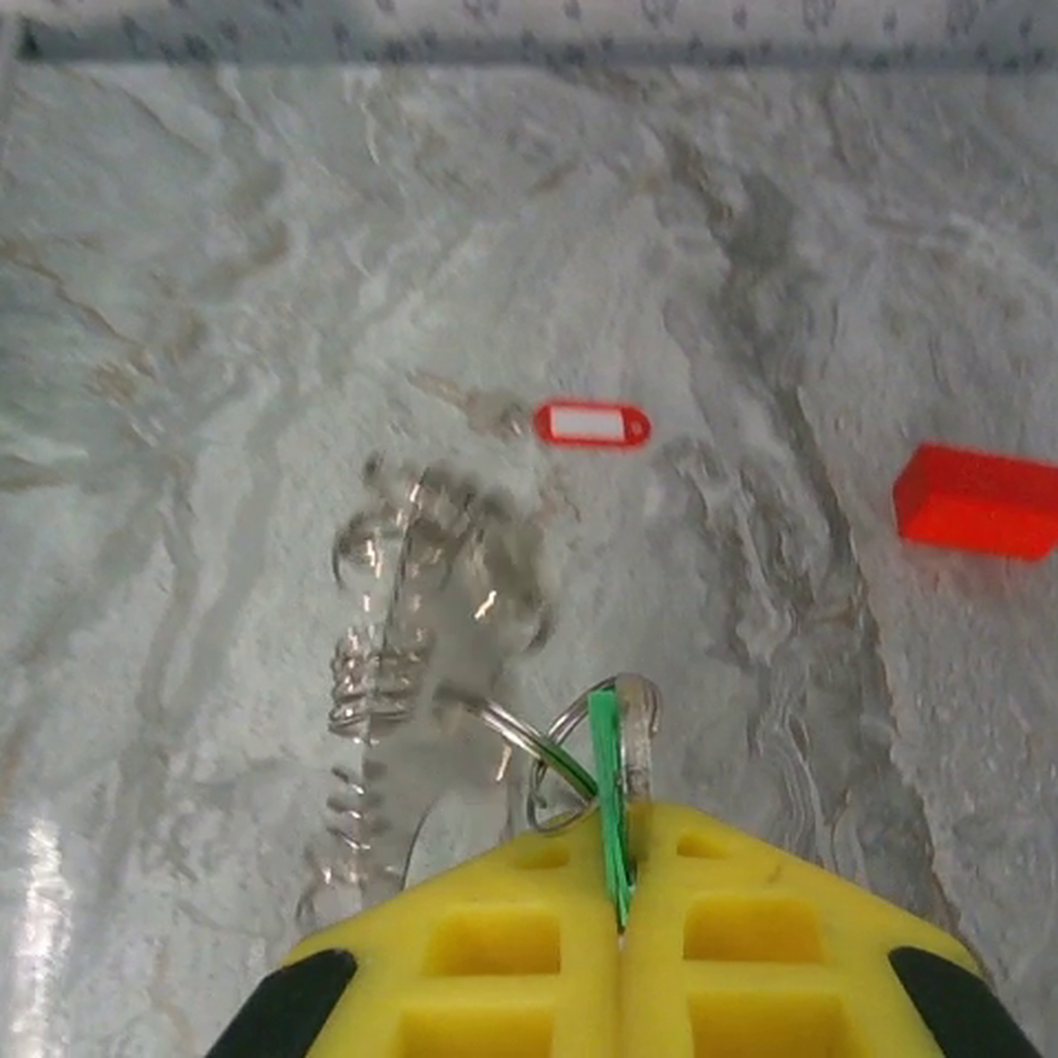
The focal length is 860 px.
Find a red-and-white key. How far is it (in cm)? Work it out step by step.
Location: (591, 424)
Endpoints: (534, 424), (651, 424)
Span in pixels = 651 − 534 = 117 px
Physical span ≈ 4.9 cm
Distance from the camera = focal length × physical span / span in pixels = 860 × 4.9 / 117 = 36.0 cm
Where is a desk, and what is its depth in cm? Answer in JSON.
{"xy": [168, 331], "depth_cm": 35.4}
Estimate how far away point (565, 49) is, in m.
0.561
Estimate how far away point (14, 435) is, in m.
0.314
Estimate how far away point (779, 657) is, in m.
0.308
